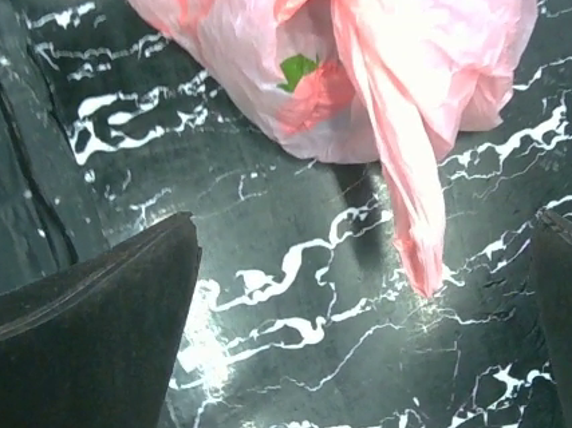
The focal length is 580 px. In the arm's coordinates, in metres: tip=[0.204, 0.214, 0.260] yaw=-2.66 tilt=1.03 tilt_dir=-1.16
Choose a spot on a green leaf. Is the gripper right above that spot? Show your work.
Green leaf: pixel (296, 72)
Where the gripper would land: (321, 233)
Offset right in the picture ≈ -0.019 m
Offset up in the picture ≈ 0.090 m
Picture right, in the arm's axes = (cos(yaw), sin(yaw)) = (cos(-2.66), sin(-2.66)) = (-0.886, -0.463)
Picture up, in the arm's axes = (-sin(yaw), cos(yaw)) = (0.463, -0.886)
Move = offset right × picture right + offset up × picture up = -0.019 × (-0.886, -0.463) + 0.090 × (0.463, -0.886) = (0.059, -0.071) m
Target = tip + move = (0.204, 0.214) + (0.059, -0.071) = (0.263, 0.143) m
Length of the move = √(0.059² + (-0.071)²) = 0.092 m
Lined up (within 0.02 m)? 0.092 ≥ 0.02, so no
